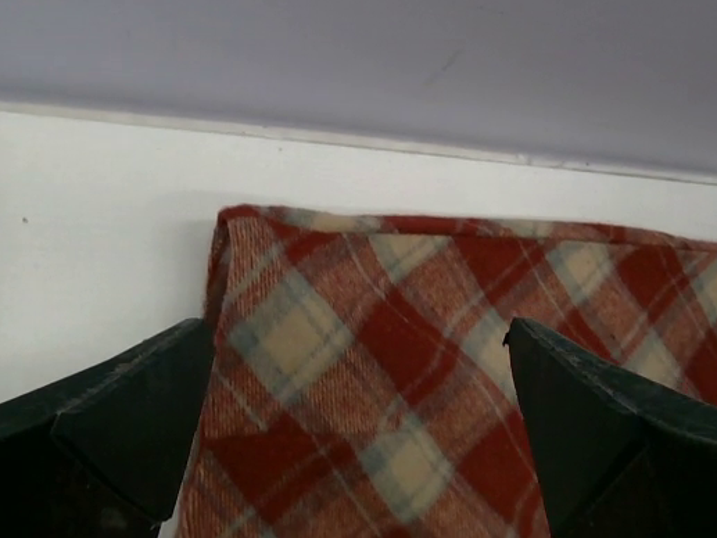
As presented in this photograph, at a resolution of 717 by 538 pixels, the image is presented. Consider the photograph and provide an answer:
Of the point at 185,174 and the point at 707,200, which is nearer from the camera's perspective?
the point at 185,174

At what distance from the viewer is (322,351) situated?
0.822ft

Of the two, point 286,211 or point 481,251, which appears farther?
point 481,251

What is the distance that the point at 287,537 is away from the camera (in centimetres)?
23.1

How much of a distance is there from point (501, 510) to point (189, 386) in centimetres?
20.4

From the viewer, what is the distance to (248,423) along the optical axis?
0.230 m

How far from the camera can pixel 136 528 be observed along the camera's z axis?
10.5cm

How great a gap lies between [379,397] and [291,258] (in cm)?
7.8

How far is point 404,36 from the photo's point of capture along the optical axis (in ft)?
0.724

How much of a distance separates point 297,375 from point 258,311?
3.3 cm

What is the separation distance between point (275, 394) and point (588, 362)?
16.0 cm

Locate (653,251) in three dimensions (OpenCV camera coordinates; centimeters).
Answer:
(20.2, -1.2, 36.0)

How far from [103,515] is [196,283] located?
0.159 metres

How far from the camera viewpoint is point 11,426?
0.079 meters

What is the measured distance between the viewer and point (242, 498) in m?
0.224

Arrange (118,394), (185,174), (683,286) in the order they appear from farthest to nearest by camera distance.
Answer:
(683,286) > (185,174) > (118,394)

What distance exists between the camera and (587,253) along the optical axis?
0.339 m

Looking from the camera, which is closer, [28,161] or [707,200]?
[28,161]

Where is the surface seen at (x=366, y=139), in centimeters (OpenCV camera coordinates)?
(0.5, -7.1, 29.6)

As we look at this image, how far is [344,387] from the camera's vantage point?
253mm

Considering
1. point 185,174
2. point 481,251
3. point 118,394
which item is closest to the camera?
point 118,394

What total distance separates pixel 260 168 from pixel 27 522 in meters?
0.211

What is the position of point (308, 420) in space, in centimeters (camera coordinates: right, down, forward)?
(-2.2, 6.8, 24.2)
